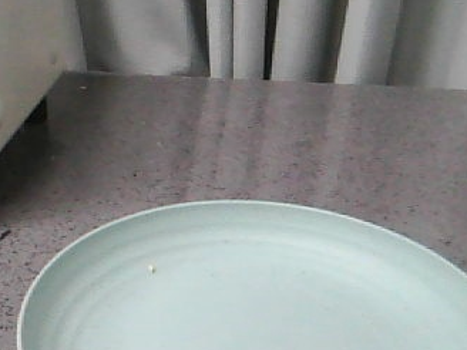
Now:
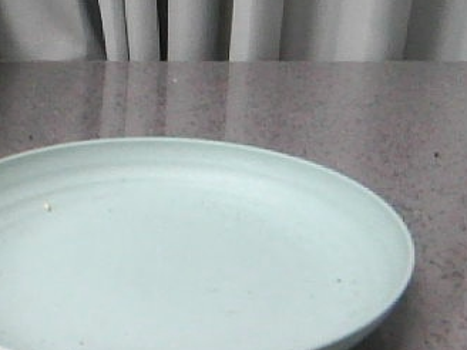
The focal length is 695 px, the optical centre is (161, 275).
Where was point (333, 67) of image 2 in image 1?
[446, 97]
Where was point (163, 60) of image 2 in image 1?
[266, 78]
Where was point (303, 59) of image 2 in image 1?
[414, 83]
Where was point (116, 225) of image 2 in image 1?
[217, 295]
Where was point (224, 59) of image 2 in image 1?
[330, 79]
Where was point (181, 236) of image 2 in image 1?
[282, 314]
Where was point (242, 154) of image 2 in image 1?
[349, 226]
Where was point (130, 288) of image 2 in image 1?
out of view
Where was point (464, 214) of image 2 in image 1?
out of view
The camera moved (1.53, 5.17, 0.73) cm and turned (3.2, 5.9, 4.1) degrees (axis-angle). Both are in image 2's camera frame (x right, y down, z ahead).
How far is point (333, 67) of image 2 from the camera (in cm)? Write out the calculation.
Match in image 1: (446, 97)
Lens distortion: small
Without the rotation = (446, 97) rotated by (-3.2, -5.9, -4.1) degrees = (351, 127)
Shift in y = 127 - 67 = 60 px
Pixels from centre = 127 - 275 = -148 px
Depth = (focal length * move down - pixels from centre * move ahead) / shift = (695 * 5.17 - (-148) * 0.73) / 60 = (3593.15 - (-108.04)) / 60 = 3701.19 / 60 = 61.7 cm
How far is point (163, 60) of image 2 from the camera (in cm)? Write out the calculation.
Match in image 1: (266, 78)
Lens distortion: small
Without the rotation = (266, 78) rotated by (-3.2, -5.9, -4.1) degrees = (180, 117)
Shift in y = 117 - 60 = 57 px
Pixels from centre = 117 - 275 = -158 px
Depth = (focal length * move down - pixels from centre * move ahead) / shift = (695 * 5.17 - (-158) * 0.73) / 57 = (3593.15 - (-115.34)) / 57 = 3708.49 / 57 = 65.1 cm
